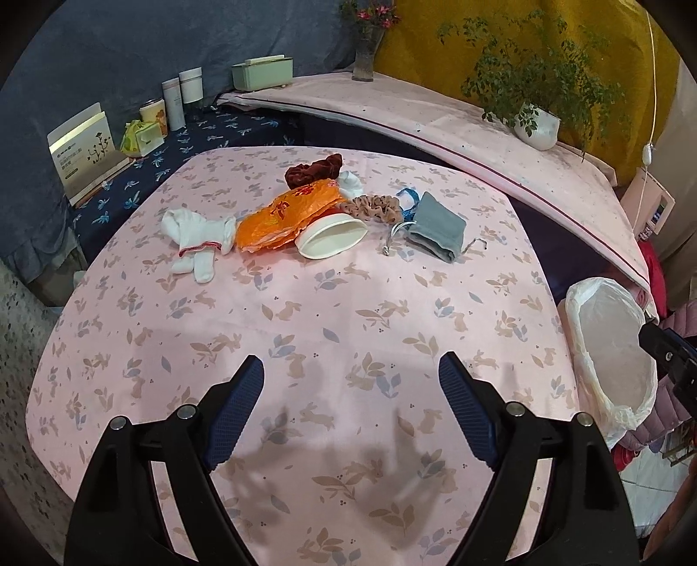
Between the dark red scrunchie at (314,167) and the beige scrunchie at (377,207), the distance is 9.3cm.
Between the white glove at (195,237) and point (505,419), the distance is 33.2cm.
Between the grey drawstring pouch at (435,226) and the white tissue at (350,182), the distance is 12.9cm.
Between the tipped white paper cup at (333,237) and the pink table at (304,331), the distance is 12.3cm.
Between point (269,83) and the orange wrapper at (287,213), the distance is 76.8cm.
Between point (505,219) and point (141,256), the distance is 55.6cm.
